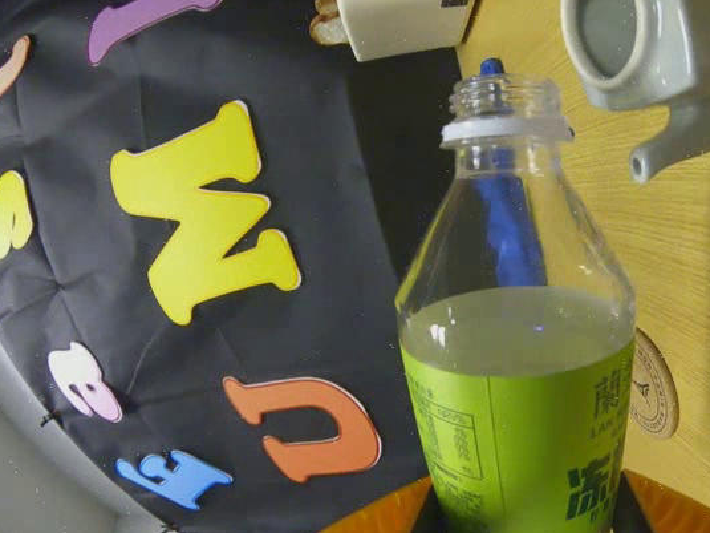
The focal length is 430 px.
What's the distance to pixel 653,344 from the camera position? (in centimetres) Just the number.
=> 21.5
Find the real distance, not the image one, between pixel 653,344 and pixel 167,222. (in centimetres) Just the number.
=> 69.2
Need to know the nearer one: pixel 631,488 or pixel 167,222.
=> pixel 631,488
So how far is pixel 585,386 from pixel 631,488? (in centimetres) Just the number.
=> 6.2
Work out how far pixel 332,217 is from the camera's viewpoint. (in centimetres) Just the number.
=> 61.3
distance from camera to pixel 650,243? (in centimetres) Just the number.
=> 19.7
